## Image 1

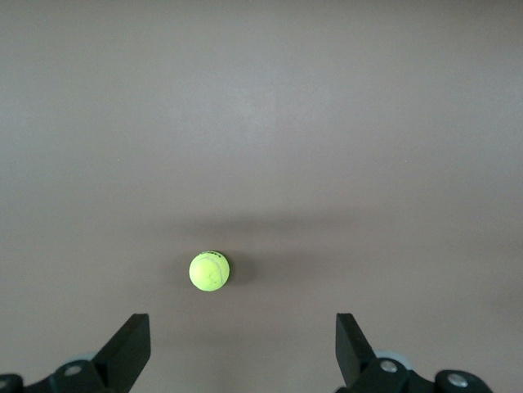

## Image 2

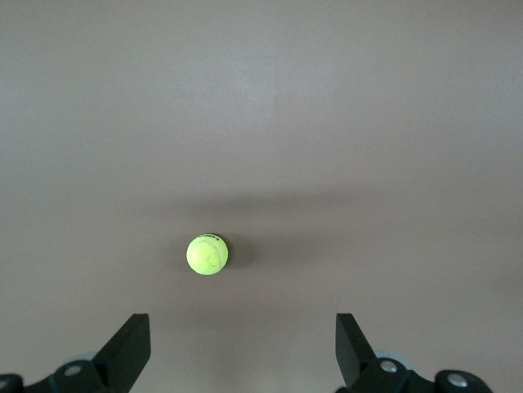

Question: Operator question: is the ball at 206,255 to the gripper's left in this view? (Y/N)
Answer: Y

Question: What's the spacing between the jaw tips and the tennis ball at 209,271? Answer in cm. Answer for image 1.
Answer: 34.6cm

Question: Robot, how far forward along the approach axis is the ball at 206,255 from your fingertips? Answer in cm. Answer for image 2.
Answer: 31.3cm

